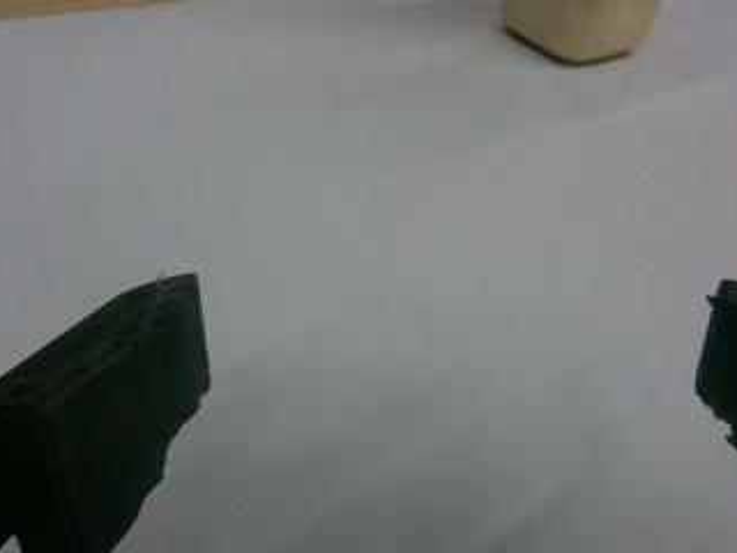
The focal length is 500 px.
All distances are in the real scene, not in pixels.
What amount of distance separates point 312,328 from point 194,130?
0.13 metres

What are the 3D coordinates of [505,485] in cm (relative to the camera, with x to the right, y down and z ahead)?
(3.7, 5.6, 13.2)

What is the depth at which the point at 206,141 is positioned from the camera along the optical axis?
23.4 cm

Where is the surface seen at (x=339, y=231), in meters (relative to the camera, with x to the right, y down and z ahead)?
(-0.011, -0.018, 0.197)

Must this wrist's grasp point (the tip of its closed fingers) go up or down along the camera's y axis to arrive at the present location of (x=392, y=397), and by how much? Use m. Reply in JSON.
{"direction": "down", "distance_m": 0.029}

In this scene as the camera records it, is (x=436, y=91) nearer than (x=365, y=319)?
No

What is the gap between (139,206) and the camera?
0.20 metres

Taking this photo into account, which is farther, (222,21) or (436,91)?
(222,21)

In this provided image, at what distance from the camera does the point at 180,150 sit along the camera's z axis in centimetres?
22.9

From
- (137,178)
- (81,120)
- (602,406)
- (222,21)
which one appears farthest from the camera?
(222,21)

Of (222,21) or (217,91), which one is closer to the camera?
(217,91)

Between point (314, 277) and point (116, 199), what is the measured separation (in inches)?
3.50

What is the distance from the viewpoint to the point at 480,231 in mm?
201

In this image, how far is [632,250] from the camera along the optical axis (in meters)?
0.20

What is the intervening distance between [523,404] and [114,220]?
0.532 feet

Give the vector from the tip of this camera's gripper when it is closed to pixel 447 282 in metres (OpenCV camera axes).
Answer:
(0.011, -0.005, 0.069)

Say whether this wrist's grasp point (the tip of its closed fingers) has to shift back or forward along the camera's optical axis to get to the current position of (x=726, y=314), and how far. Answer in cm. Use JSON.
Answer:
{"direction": "back", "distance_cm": 3.7}

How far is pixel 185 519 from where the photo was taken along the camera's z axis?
0.409ft

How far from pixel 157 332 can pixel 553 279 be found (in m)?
0.15

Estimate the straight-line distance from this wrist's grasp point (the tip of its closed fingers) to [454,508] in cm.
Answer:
5.5

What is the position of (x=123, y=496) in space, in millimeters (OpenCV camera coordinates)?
(-32, 29, 67)

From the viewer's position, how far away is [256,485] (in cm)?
13.1

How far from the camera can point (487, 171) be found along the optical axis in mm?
230

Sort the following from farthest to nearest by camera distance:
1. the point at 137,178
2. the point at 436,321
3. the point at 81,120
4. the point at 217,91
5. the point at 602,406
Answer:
the point at 217,91 → the point at 81,120 → the point at 137,178 → the point at 436,321 → the point at 602,406

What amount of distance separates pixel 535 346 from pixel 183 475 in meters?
0.11

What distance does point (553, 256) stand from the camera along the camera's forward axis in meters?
0.19

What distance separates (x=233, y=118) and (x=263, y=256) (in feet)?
0.32
